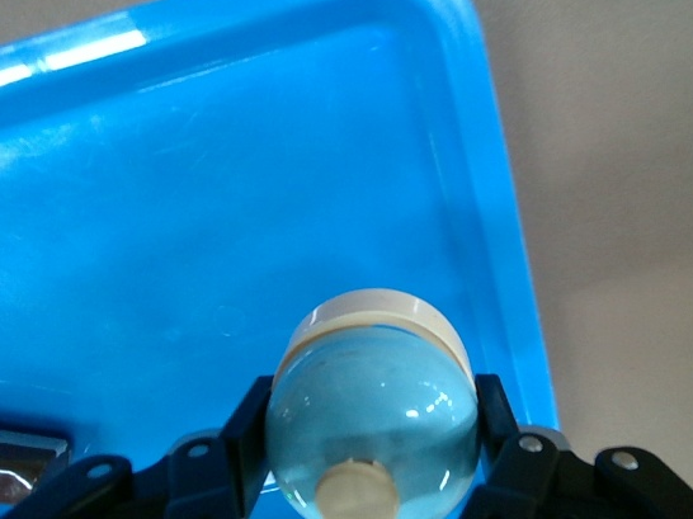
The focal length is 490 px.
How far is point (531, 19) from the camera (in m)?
0.19
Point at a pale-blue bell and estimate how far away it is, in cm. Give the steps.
Position in the image: (371, 411)
Edge pixels: (268, 403), (477, 403)
Size in pixels = 477 − 268 = 209 px
Real size ≈ 5.5 cm
Distance = focal length × real size ÷ size in pixels = 490 × 5.5 ÷ 209 = 12.9 cm
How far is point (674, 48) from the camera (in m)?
0.20
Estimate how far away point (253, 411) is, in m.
0.13
